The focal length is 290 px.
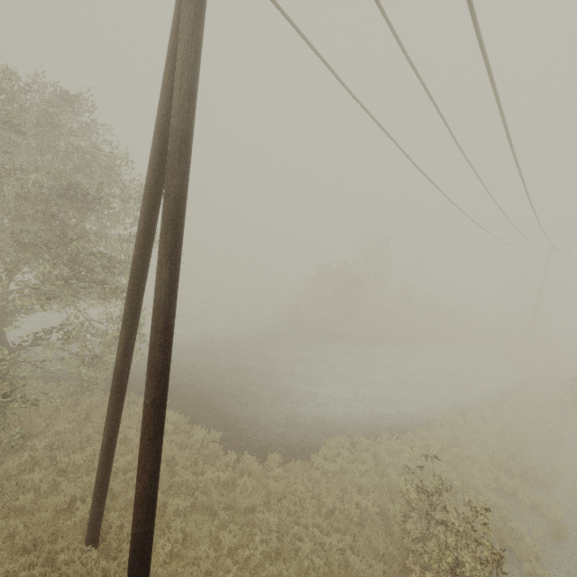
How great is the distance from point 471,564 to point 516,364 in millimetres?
30413

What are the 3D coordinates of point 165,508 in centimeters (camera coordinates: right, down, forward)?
(-322, 577, 755)

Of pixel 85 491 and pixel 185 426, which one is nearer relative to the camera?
pixel 85 491

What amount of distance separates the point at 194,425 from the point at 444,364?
22412 millimetres

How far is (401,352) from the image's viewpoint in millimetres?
26094

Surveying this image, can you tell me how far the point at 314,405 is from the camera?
15.0 m

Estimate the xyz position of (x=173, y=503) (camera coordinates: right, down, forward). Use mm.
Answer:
(-3136, 5866, 7871)

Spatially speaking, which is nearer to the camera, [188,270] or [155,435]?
[155,435]

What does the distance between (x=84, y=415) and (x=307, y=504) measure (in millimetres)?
8320

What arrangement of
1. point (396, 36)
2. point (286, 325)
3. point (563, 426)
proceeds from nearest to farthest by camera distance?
1. point (396, 36)
2. point (563, 426)
3. point (286, 325)

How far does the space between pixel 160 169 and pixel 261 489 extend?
998 cm

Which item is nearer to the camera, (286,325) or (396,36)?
(396,36)

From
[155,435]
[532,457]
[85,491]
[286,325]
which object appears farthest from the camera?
[286,325]

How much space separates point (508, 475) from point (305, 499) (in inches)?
373

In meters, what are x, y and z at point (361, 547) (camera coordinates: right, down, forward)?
(2.02, 7.22, 8.03)

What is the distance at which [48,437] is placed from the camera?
898 centimetres

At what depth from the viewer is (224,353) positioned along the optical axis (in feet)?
61.5

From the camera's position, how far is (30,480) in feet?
25.9

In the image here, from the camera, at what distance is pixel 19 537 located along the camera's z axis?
6602mm

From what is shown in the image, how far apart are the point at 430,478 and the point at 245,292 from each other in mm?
31974

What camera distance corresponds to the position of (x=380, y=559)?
26.3 ft

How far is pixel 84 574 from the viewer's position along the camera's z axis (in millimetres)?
6266
